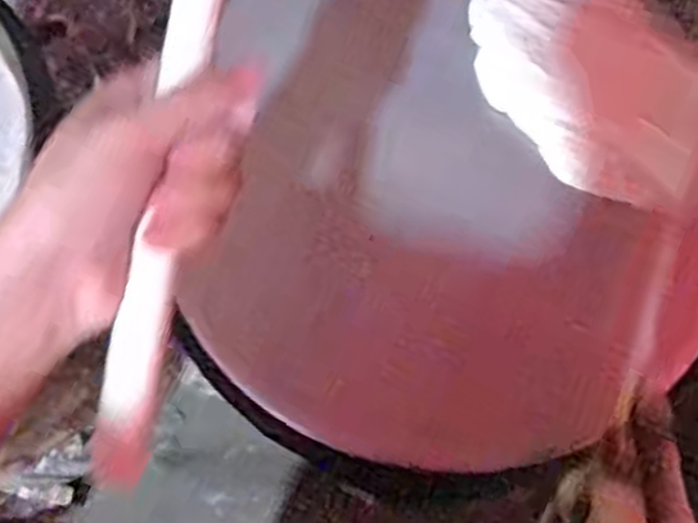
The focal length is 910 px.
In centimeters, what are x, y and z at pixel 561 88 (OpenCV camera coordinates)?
(13.7, -11.2, 57.9)

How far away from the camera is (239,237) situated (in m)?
0.577

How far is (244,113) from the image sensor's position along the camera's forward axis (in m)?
0.353

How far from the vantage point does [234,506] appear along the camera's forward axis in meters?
1.306

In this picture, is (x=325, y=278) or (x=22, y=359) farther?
(x=325, y=278)

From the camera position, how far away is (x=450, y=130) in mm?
590

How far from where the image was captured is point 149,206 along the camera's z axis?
1.104 ft

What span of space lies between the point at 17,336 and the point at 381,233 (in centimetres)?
30.3

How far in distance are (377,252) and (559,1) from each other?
8.22 inches

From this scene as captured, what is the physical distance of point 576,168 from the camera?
565 mm

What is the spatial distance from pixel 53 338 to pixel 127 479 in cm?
100.3

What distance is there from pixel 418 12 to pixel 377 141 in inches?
3.71

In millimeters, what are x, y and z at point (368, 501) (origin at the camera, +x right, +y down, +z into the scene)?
(27, 330, 1305)

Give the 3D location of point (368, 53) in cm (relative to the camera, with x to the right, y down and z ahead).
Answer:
(1.3, -13.9, 59.5)

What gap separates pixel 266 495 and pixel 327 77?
852 millimetres

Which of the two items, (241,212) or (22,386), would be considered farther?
(241,212)

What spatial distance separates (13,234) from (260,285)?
270 mm

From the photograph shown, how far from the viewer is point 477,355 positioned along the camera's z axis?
0.564 meters

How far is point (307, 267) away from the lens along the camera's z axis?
583mm

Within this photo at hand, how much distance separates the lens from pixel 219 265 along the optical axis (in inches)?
22.54
